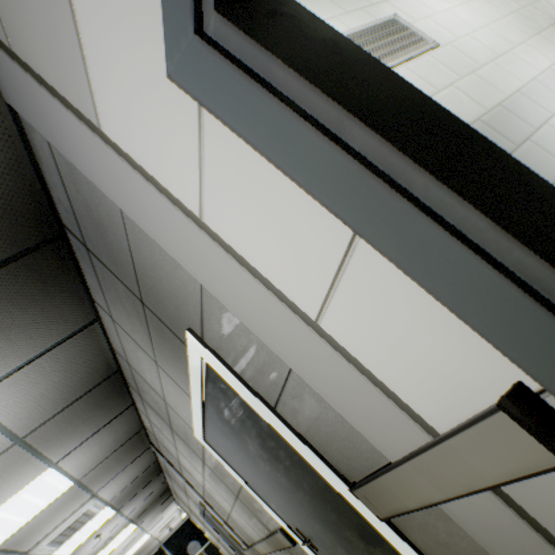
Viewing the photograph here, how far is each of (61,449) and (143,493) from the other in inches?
183

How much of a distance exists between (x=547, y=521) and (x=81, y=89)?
73.5 inches

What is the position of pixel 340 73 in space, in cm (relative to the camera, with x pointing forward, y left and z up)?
(85, -13, 39)

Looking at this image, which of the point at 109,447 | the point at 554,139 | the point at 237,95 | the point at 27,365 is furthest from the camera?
the point at 109,447

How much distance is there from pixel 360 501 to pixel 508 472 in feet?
3.30

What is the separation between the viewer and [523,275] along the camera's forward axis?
0.68 metres

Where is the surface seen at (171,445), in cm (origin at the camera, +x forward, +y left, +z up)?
(528, 130, -212)

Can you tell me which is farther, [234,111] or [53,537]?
[53,537]

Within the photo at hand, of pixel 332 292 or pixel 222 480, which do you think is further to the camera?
pixel 222 480

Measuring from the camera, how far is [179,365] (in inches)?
106

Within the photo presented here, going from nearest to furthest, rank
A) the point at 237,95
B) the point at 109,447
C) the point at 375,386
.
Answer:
the point at 237,95 → the point at 375,386 → the point at 109,447

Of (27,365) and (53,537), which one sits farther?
(53,537)

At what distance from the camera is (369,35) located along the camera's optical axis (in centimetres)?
241

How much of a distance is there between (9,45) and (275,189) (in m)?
1.31

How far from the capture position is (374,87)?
2.76ft

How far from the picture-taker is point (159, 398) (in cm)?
387

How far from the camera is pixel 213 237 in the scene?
1.37m

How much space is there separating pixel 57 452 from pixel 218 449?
7.26ft

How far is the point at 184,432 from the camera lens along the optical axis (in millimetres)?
4020

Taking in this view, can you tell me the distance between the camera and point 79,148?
1.72 meters

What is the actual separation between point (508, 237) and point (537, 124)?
201cm

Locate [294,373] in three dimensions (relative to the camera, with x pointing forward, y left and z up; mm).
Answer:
(1553, -68, -362)

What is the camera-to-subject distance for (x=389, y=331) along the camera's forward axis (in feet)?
3.33
